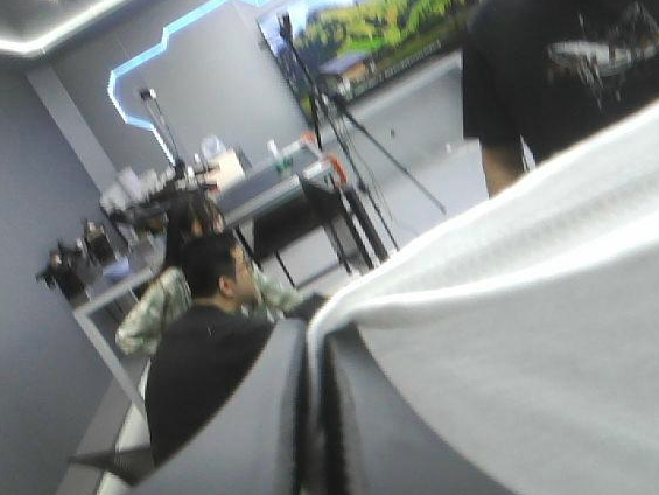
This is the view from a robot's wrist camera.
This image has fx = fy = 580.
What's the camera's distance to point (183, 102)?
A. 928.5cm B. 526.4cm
B
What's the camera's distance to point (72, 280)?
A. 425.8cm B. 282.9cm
B
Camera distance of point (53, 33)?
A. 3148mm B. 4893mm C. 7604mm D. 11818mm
B
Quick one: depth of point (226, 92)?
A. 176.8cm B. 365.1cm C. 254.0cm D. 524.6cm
D
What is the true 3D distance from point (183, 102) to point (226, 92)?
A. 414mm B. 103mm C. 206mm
A
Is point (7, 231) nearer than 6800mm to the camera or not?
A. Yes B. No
A
